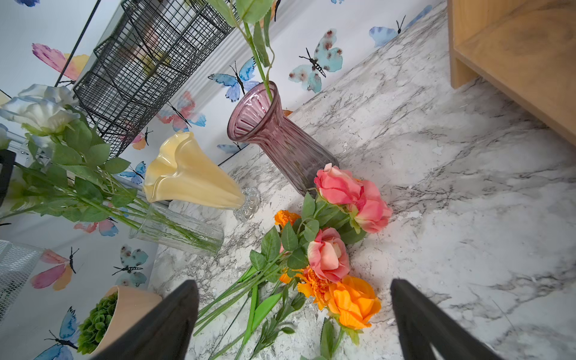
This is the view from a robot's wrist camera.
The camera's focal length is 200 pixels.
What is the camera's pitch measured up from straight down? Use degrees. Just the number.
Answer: 47
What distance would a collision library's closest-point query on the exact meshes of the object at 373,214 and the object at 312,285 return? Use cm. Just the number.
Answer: 8.9
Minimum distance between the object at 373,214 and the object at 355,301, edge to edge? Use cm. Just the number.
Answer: 6.5
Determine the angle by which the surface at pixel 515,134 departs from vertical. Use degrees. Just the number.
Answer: 90
